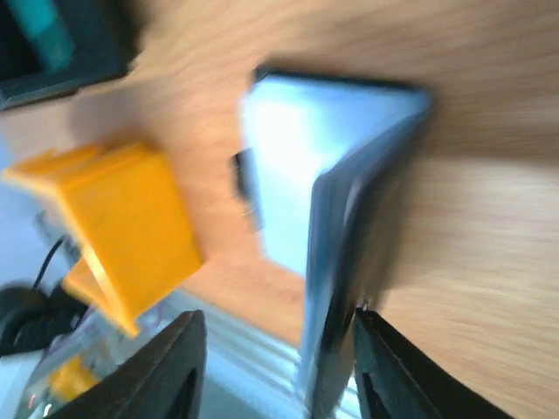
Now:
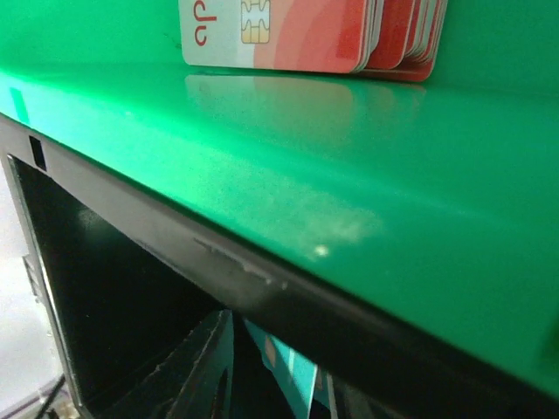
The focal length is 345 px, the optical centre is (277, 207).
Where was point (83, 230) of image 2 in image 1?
out of view
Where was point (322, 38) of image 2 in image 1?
out of view
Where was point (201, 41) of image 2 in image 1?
out of view
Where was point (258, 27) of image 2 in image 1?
out of view
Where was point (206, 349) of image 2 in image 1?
on the gripper
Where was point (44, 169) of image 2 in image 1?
out of view
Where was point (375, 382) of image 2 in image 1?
on the gripper
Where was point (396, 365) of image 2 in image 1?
on the gripper
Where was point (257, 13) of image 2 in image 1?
out of view
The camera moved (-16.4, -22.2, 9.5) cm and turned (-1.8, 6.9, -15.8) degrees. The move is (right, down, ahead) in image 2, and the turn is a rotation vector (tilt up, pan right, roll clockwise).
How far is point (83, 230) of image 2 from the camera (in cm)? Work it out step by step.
Match in image 1: out of view, so can't triangulate
Depth ≈ 10.8 cm
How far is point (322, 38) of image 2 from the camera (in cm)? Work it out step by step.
Match in image 1: out of view, so can't triangulate
Depth ≈ 6.7 cm
